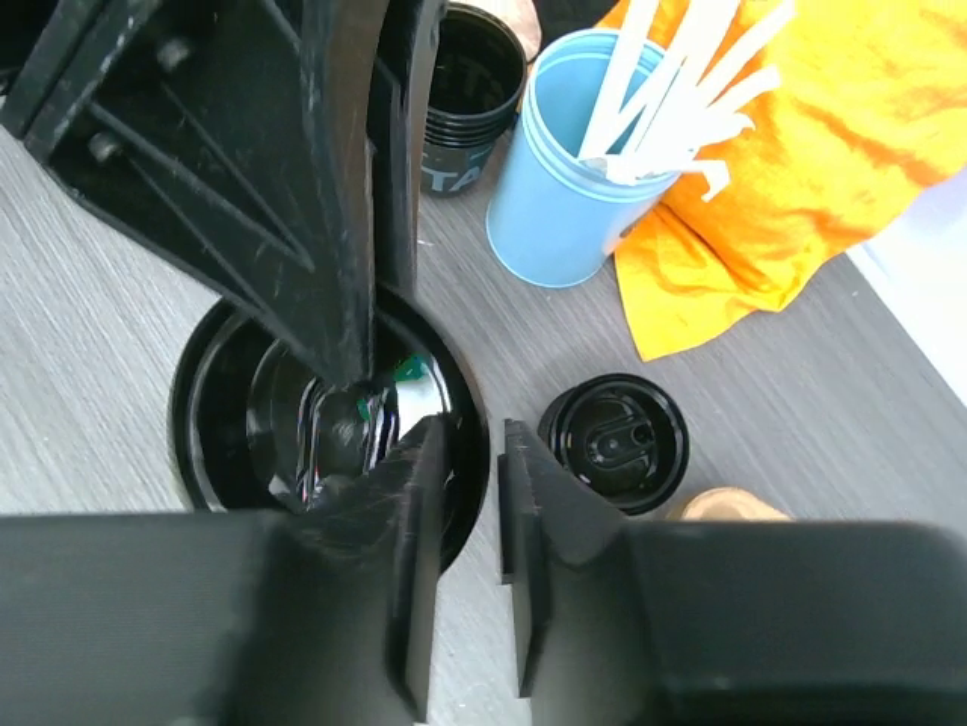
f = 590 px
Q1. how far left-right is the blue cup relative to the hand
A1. 49 millimetres right

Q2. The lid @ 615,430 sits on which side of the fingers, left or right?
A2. right

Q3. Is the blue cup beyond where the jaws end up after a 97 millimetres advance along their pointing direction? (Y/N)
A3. Y

